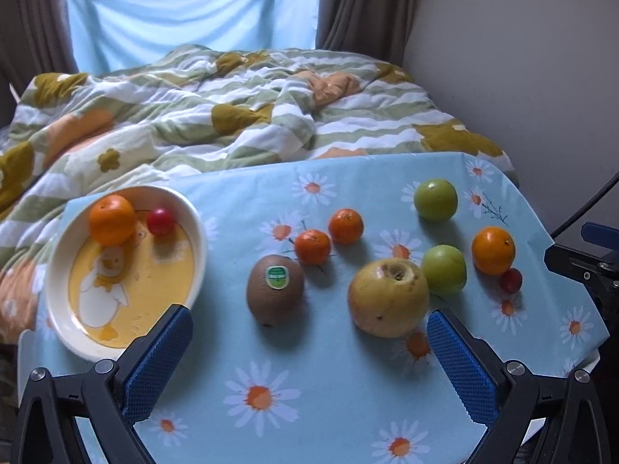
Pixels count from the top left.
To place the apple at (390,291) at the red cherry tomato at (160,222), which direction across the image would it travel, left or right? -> left
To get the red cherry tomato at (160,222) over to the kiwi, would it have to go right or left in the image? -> right
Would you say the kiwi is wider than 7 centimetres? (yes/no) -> no
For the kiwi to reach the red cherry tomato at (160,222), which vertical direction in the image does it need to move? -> up
